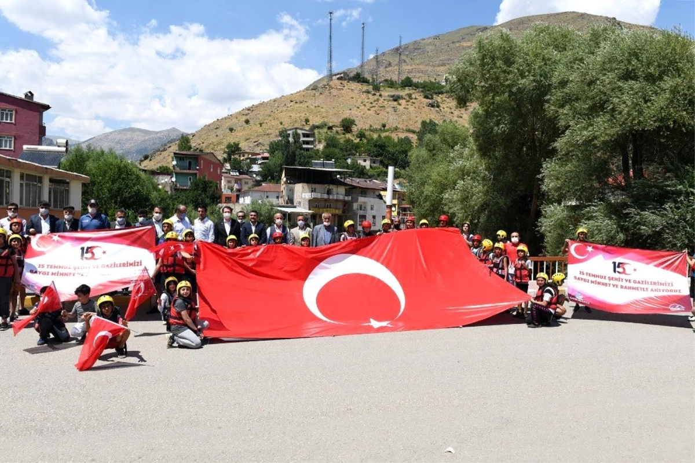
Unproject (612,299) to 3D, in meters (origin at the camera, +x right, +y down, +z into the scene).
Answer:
(5.45, 1.40, 11.76)

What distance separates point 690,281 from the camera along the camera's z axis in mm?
11297

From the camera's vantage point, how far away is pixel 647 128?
18891 mm

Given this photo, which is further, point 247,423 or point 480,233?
point 480,233

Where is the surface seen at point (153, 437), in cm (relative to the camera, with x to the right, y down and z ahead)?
(-173, 184, 512)

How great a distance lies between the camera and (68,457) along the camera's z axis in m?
4.68

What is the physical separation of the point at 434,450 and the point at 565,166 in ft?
66.2

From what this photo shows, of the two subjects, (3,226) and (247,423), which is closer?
(247,423)

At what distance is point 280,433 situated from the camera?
5.29 m

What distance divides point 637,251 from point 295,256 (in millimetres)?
7065

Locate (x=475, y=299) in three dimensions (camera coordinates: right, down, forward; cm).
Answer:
(251, 134, 1120)

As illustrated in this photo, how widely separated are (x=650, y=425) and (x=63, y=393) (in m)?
6.14

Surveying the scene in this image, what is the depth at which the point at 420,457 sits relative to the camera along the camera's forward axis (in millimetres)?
4836

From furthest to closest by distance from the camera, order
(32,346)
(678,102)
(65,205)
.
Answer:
(65,205) > (678,102) > (32,346)

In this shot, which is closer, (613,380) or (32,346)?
(613,380)

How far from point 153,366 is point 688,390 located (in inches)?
263

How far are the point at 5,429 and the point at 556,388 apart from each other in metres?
5.83

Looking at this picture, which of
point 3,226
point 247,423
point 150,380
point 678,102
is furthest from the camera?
point 678,102

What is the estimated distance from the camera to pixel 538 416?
5844 mm

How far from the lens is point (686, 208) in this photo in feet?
57.3

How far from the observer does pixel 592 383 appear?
277 inches

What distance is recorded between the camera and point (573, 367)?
25.6 feet

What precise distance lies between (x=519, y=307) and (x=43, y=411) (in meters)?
9.22
